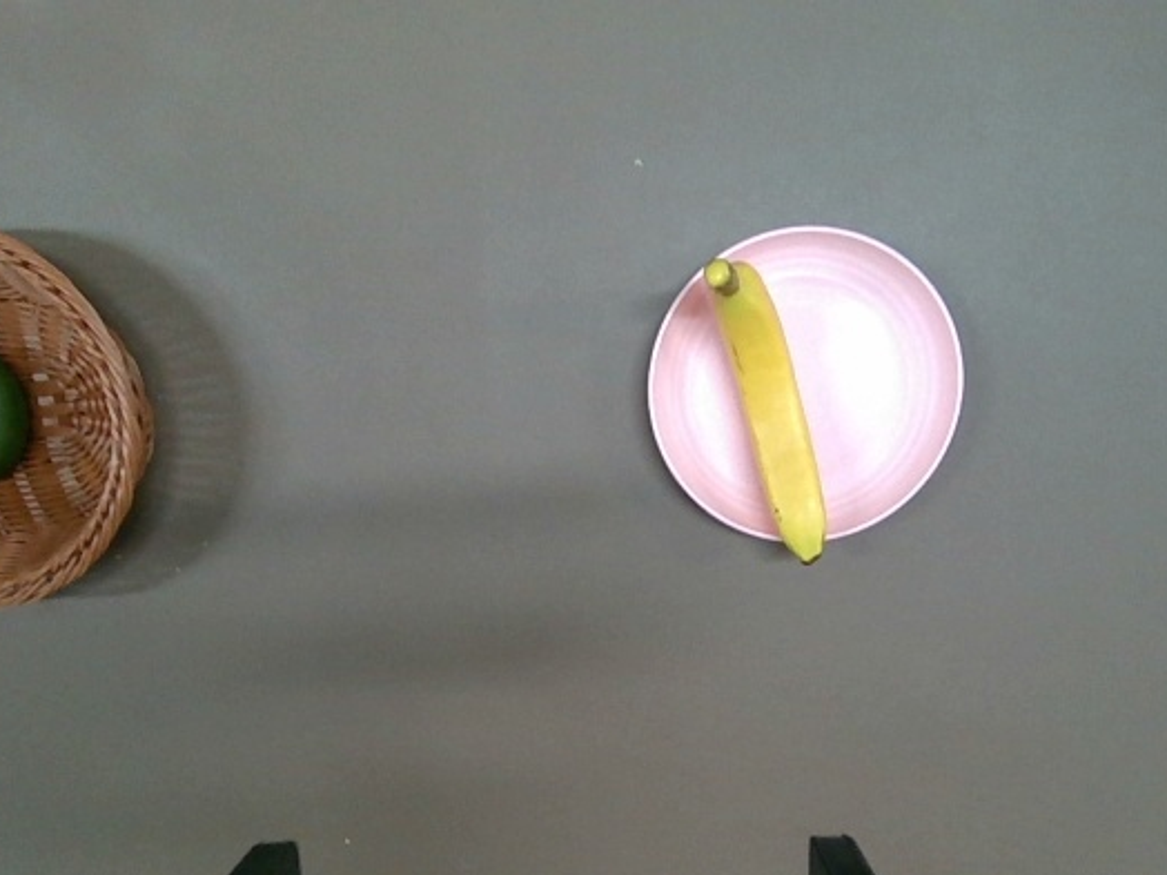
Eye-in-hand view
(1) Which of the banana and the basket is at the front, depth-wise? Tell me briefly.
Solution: Closer: the banana
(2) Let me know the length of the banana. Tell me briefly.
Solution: Roughly 18.7 centimetres at its longest.
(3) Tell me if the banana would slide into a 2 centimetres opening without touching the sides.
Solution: nope
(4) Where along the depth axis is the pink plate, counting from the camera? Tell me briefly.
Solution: Roughly 54.9 centimetres from the viewpoint.
